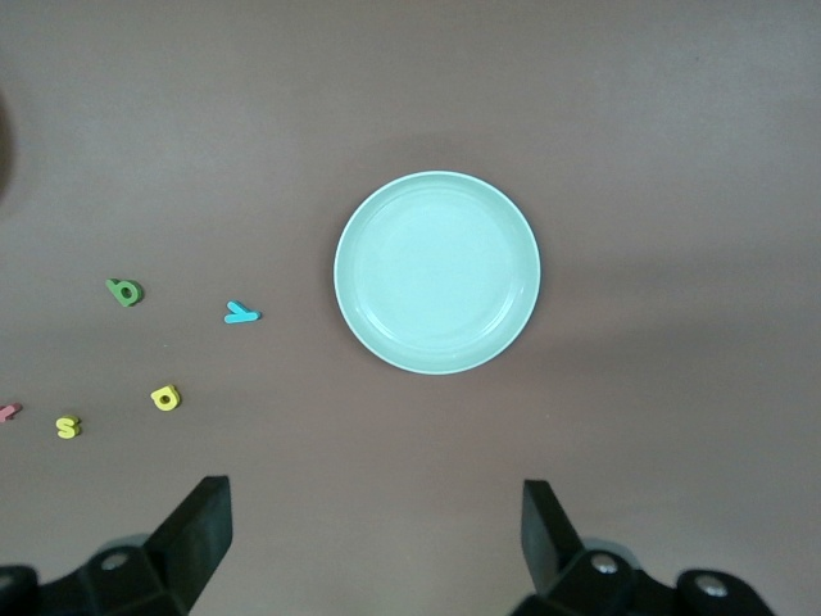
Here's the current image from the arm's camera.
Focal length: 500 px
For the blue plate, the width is 20 cm.
